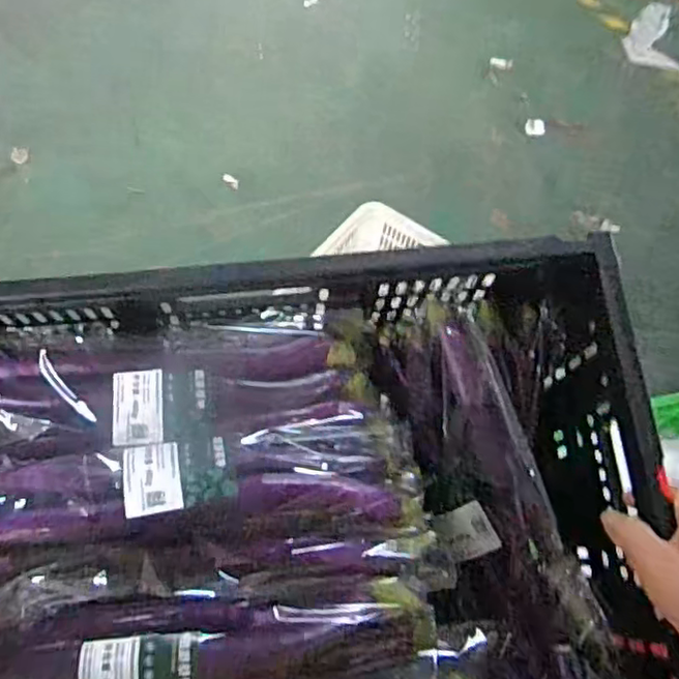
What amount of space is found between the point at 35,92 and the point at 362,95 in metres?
1.232

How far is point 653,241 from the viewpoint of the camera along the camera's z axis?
7.641ft

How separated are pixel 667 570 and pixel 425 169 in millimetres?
2002

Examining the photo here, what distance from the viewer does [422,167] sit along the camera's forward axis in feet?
7.615

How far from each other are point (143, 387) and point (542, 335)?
36.9cm

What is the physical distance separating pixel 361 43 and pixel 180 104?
777 mm

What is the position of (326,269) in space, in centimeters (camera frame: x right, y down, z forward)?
(-1.3, -6.2, 58.7)

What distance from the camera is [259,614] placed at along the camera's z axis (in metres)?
0.449

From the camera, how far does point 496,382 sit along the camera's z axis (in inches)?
23.57

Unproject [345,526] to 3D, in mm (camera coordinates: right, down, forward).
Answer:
(3, 137, 490)

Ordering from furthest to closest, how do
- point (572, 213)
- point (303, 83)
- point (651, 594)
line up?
point (303, 83)
point (572, 213)
point (651, 594)

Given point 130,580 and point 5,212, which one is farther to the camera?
point 5,212

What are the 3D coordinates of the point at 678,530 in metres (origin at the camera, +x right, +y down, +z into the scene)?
(0.228, 0.130, 0.481)

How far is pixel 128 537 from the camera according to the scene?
470mm

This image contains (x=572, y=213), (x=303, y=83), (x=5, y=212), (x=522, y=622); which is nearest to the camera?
(x=522, y=622)

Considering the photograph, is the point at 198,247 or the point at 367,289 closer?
the point at 367,289

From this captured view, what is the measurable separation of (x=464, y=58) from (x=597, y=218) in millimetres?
863

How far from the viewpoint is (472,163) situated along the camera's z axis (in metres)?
2.354

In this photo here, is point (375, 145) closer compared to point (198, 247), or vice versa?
point (198, 247)

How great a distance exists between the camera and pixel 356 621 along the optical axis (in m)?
0.447

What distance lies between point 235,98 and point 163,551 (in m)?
2.329

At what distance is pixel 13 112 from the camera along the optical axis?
229.3 cm

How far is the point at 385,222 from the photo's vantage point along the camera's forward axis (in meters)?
1.648
